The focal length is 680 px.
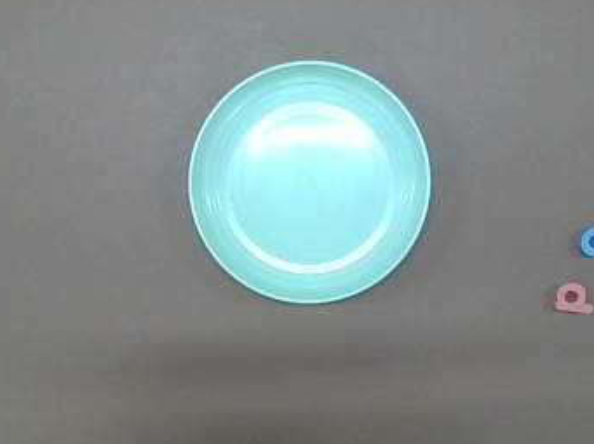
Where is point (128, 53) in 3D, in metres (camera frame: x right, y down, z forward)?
(-0.143, -0.142, 0.574)

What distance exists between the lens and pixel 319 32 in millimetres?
574

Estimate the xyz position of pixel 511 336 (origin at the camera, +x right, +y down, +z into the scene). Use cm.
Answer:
(18.5, 10.0, 58.5)

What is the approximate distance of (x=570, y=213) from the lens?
0.58m

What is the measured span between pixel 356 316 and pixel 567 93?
0.26 metres

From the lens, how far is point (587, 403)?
0.59 metres

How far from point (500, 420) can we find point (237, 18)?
16.26 inches

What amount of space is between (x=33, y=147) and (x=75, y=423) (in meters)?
0.25

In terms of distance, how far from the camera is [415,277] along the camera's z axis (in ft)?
1.91

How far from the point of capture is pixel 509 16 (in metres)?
0.57

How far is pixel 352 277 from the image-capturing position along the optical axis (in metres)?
0.56

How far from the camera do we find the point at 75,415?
58.8 cm

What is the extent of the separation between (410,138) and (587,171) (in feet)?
0.51

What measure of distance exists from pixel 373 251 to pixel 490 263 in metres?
0.10

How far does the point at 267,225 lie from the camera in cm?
57.3

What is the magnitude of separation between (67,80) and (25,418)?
30.2cm

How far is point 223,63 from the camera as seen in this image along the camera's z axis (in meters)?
0.57

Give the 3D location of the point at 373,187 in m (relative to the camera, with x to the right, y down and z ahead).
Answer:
(0.063, -0.028, 0.571)
